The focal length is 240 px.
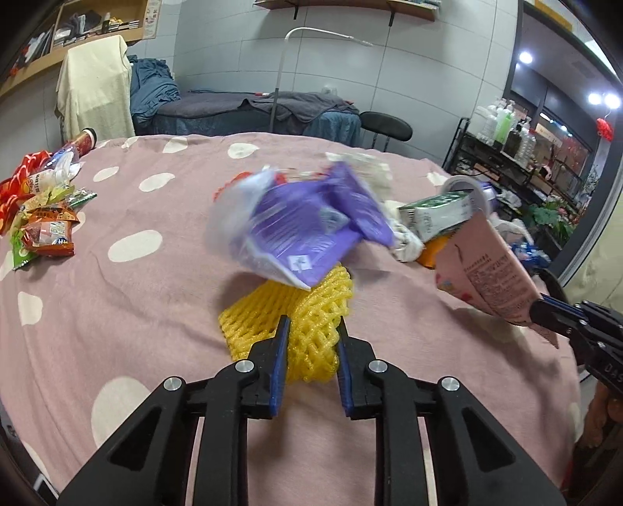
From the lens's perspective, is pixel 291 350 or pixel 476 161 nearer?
pixel 291 350

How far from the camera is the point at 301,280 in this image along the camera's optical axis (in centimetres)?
12.8

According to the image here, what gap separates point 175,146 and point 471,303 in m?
0.63

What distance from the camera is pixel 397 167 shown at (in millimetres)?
421

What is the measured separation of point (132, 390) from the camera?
0.353 ft

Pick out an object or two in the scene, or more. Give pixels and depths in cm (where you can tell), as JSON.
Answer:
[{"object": "yellow foam net", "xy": [308, 311]}, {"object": "worktop", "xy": [117, 331], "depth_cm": 13.7}]

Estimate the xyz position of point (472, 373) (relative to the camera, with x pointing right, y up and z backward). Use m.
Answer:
(0.120, -0.084, -0.135)

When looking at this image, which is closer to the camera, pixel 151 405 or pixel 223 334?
pixel 151 405

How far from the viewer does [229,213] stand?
4.83 inches

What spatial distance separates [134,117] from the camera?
3.550 feet

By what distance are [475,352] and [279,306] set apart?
0.16 meters

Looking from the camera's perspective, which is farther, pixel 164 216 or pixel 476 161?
pixel 476 161

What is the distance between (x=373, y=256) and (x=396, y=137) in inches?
48.44

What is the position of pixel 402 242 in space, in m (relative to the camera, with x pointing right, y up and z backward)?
(0.102, 0.022, -0.260)

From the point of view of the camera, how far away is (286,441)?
102mm

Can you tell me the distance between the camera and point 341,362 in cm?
8.5

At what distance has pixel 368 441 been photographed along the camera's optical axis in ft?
0.34

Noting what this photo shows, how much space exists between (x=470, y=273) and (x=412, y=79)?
143.7cm
